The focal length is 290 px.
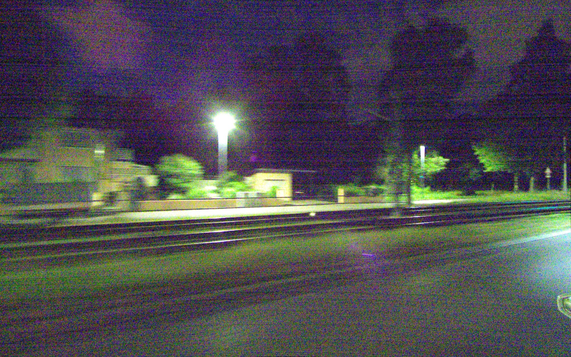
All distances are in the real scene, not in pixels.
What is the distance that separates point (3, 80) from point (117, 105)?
1751 centimetres

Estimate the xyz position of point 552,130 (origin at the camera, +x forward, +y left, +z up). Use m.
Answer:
(29.09, -26.26, 4.79)

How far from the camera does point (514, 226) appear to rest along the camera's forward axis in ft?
30.4

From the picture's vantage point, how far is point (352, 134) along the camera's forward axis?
37.6m

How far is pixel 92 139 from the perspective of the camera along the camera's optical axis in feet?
77.9

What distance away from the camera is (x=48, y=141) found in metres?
22.3

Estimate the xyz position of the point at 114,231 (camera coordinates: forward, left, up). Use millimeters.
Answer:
(9116, 5393, -1502)

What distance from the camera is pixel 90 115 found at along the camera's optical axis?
23.9 metres

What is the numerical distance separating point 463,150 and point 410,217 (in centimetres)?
3208

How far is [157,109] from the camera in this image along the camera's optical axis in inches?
1753

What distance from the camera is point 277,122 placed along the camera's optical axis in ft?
122

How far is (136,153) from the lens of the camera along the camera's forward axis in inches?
1782

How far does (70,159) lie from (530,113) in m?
39.7

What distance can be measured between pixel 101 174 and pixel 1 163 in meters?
6.49

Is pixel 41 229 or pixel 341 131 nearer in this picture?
pixel 41 229

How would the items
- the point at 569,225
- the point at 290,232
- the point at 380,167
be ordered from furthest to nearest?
the point at 380,167
the point at 569,225
the point at 290,232

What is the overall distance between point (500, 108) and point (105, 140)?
38.0 meters

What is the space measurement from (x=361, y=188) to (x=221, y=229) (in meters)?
25.0

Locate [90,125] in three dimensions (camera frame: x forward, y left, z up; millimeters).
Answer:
(23666, 15928, 4281)

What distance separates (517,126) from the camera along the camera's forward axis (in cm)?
2766

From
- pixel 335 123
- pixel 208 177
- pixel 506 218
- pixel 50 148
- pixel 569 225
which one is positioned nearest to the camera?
pixel 569 225

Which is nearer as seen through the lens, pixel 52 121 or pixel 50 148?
pixel 52 121

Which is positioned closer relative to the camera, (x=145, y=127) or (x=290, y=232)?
(x=290, y=232)
